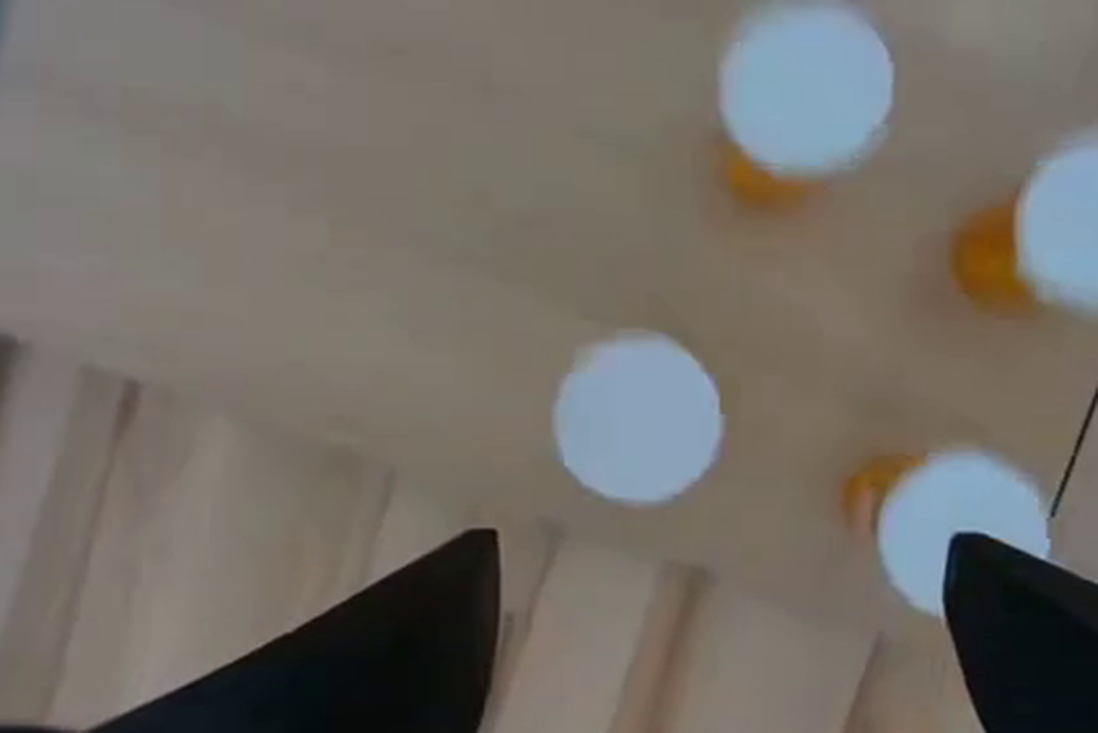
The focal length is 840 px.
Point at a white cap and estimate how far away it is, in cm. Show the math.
Position in the image: (804, 63)
Edges: (721, 82), (892, 82)
Size in pixels = 892 - 721 = 171 px
Actual size ≈ 4.5 cm
Depth = focal length * actual size / size in pixels = 840 * 4.5 / 171 = 22.1 cm
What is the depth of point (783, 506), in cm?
29.5
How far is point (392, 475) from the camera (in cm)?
34.0
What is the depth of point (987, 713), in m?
0.10
